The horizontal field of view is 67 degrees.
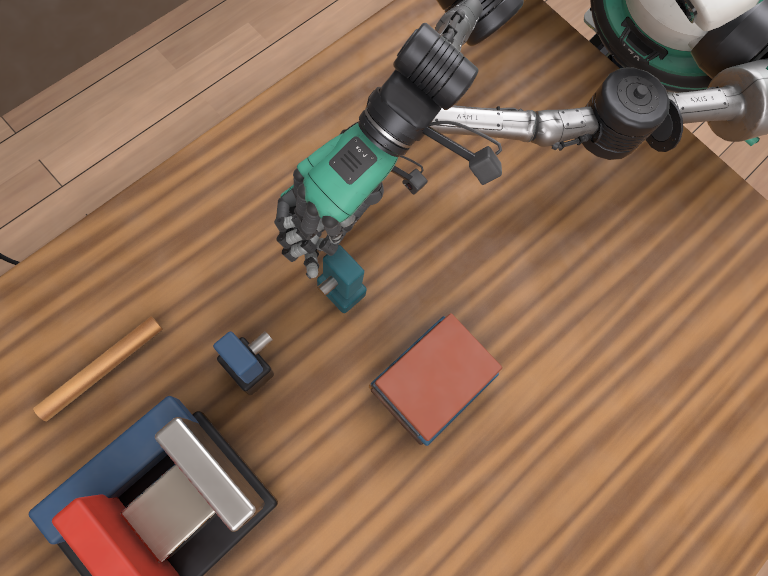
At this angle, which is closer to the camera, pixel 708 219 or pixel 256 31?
pixel 708 219

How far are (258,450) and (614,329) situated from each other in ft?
1.769

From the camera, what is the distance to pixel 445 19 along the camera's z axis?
69.7 centimetres

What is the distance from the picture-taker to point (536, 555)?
0.758m

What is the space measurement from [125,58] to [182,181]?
114.3cm

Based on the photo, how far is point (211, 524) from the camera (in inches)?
27.92

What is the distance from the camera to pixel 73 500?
0.604 meters

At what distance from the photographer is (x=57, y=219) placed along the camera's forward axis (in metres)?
1.586

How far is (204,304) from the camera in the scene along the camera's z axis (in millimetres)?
811

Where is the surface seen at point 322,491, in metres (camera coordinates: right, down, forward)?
(-0.080, 0.266, 0.756)

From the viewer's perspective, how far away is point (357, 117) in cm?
92.0

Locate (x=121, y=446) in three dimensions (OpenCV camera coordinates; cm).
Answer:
(-31.2, 18.9, 68.8)

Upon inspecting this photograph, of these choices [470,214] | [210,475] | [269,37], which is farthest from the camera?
[269,37]

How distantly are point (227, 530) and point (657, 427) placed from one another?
0.600 meters

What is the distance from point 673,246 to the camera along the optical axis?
0.908 m

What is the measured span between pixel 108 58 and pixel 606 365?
1672mm

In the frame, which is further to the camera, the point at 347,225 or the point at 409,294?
the point at 409,294

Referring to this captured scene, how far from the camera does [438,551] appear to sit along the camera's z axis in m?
0.748

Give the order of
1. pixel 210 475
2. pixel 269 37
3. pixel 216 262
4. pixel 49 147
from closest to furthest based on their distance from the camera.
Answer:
pixel 210 475 → pixel 216 262 → pixel 49 147 → pixel 269 37

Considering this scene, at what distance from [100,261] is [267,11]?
1.334 m

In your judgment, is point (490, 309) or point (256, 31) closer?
point (490, 309)

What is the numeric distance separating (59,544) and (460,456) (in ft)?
1.659

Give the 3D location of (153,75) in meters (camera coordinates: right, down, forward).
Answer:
(-0.694, -0.640, 1.741)
